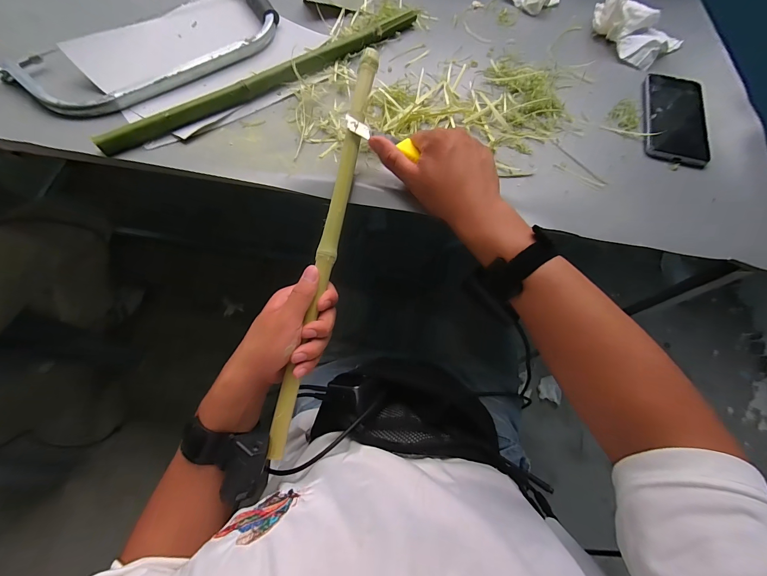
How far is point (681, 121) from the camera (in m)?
0.431
